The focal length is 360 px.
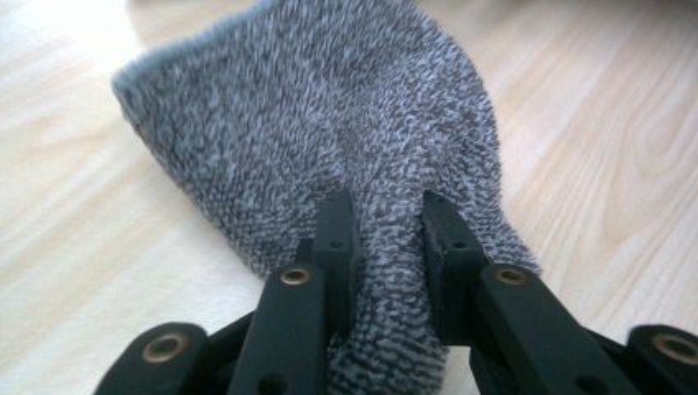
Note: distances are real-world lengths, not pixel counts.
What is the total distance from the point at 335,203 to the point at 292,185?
15 mm

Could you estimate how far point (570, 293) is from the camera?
0.407ft

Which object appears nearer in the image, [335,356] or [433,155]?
[335,356]

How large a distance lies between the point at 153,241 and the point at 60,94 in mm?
75

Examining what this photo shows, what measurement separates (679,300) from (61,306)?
206 mm

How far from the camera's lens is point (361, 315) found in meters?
0.080

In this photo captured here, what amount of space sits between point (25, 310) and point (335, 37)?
0.421 ft

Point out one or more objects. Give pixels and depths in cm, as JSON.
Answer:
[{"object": "cloth", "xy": [330, 148], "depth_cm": 10.3}]

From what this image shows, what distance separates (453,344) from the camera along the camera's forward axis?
0.077 meters

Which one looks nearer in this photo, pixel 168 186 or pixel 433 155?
pixel 433 155

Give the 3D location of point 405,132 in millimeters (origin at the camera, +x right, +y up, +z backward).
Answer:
(16, 19, -104)

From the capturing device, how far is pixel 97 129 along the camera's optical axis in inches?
5.25

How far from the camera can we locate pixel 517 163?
14.5cm

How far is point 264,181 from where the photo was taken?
9.7 cm

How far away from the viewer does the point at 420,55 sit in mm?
128

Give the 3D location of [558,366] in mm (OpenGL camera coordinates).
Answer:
(28, -23, -48)

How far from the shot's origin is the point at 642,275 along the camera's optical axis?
5.10 inches
